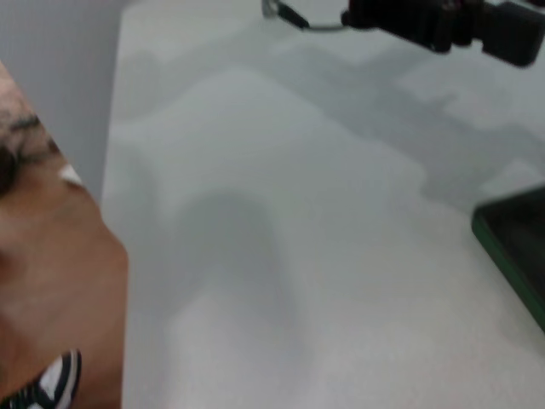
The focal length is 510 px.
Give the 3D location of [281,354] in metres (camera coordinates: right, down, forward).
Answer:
(0.002, 0.086, 0.299)

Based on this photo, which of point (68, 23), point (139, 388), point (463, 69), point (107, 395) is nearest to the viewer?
point (139, 388)

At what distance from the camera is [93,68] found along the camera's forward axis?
2.181ft

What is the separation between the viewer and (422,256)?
317mm

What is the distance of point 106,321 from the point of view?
1.341 m

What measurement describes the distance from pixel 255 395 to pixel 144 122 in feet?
0.896

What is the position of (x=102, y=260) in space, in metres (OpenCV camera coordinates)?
(-0.503, 0.156, 1.483)

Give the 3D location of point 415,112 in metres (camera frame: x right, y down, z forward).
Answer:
(0.107, -0.073, 0.405)

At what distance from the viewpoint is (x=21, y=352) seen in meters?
1.324

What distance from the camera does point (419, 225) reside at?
0.332 meters

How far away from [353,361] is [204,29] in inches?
16.04

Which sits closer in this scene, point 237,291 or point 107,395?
point 237,291

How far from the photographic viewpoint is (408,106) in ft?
1.353

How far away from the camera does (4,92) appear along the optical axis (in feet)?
7.137

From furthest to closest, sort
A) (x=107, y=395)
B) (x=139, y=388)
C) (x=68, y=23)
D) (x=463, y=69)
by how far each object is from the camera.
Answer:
(x=107, y=395) > (x=68, y=23) > (x=463, y=69) > (x=139, y=388)

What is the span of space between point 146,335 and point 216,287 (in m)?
0.052

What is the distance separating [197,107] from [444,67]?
0.216 metres

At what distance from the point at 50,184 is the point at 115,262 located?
1.529 feet

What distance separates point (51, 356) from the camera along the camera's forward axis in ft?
4.269

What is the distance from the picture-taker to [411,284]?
306 mm

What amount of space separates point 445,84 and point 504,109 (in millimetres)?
53

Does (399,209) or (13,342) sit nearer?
(399,209)
